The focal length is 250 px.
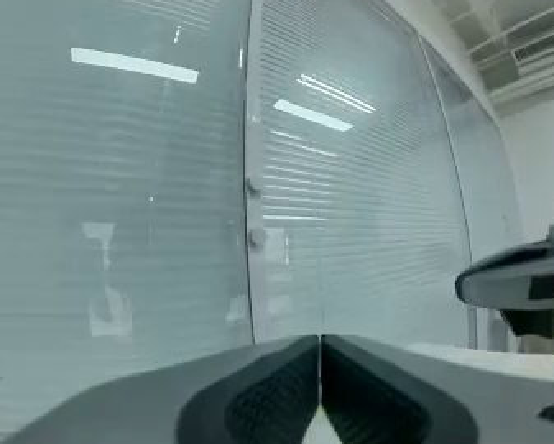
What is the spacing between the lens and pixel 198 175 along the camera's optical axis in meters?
0.34

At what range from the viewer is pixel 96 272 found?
26.8 cm

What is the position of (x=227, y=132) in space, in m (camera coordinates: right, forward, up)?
(-0.079, 0.370, 0.137)

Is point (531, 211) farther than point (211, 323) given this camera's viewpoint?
Yes

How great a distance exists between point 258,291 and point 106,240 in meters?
0.21

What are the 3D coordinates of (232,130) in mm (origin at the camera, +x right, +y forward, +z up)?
(-72, 374, 141)

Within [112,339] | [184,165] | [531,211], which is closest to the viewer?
[112,339]

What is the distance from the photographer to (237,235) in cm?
36.2

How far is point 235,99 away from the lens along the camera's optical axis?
1.253 ft

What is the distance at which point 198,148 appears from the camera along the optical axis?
346 millimetres

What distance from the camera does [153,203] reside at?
0.31 m

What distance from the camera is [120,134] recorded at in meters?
0.29

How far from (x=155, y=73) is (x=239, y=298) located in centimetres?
34.9

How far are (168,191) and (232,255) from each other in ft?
0.40

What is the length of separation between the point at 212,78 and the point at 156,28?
0.414ft

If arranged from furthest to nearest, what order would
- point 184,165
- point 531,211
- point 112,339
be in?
point 531,211
point 184,165
point 112,339

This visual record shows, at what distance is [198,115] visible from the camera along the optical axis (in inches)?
13.76

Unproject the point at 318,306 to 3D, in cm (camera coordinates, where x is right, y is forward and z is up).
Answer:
(6.9, 41.5, -14.9)

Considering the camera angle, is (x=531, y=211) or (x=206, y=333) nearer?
(x=206, y=333)

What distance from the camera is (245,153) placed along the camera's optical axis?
1.251 ft

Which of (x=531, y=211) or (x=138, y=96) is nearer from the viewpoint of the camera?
(x=138, y=96)

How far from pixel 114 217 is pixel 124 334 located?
0.14m

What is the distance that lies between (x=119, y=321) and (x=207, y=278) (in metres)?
0.12
